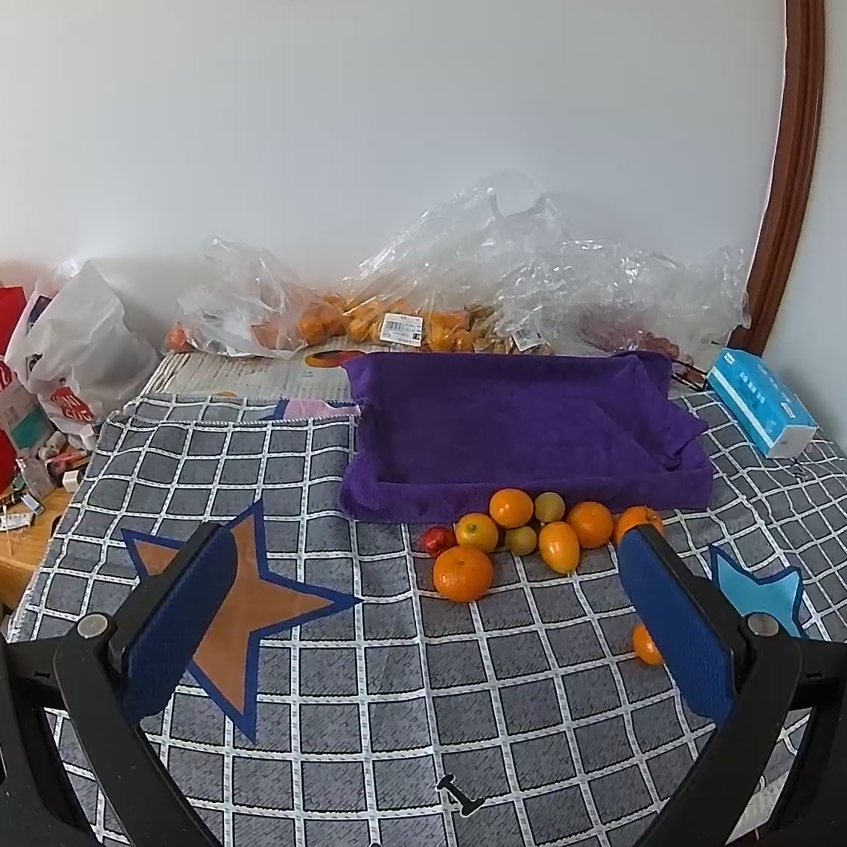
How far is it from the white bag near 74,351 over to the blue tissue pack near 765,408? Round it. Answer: About 35 inches.
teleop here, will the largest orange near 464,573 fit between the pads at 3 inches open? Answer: Yep.
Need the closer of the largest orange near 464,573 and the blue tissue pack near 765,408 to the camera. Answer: The largest orange.
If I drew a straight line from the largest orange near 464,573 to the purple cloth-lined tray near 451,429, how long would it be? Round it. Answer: About 8 inches.
